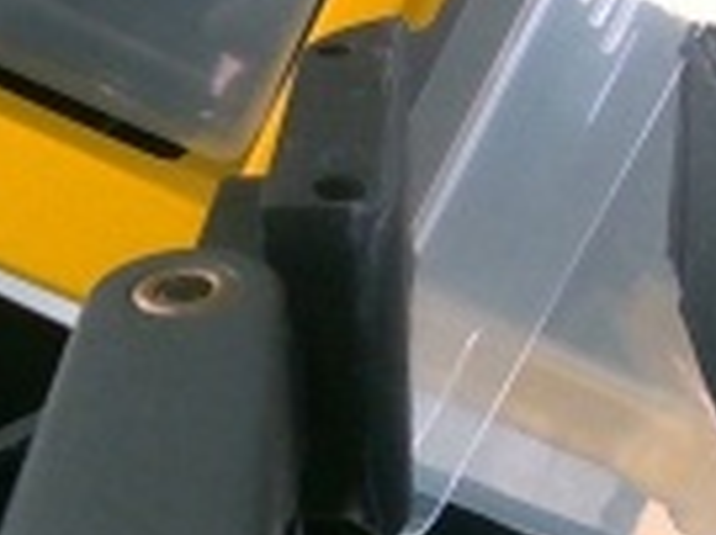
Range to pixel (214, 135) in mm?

199

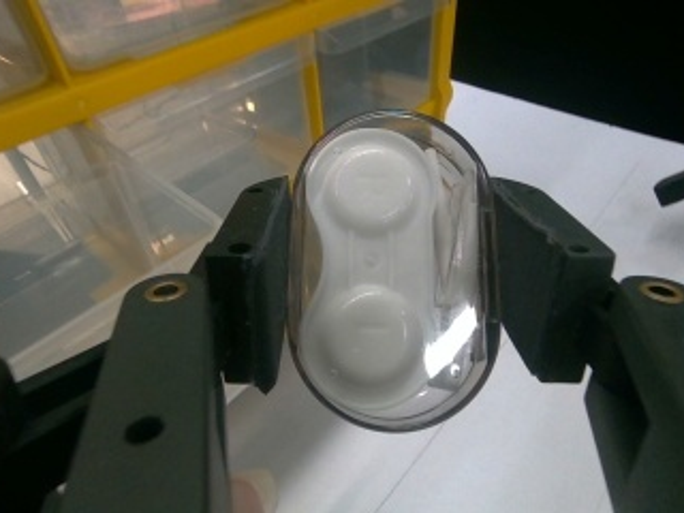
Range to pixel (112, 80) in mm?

176

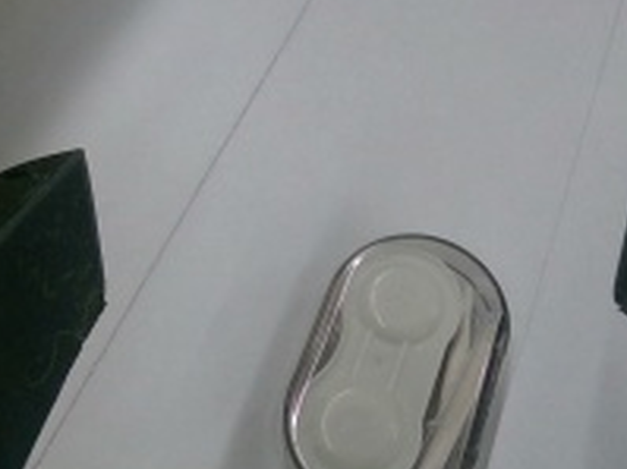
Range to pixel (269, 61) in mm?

209

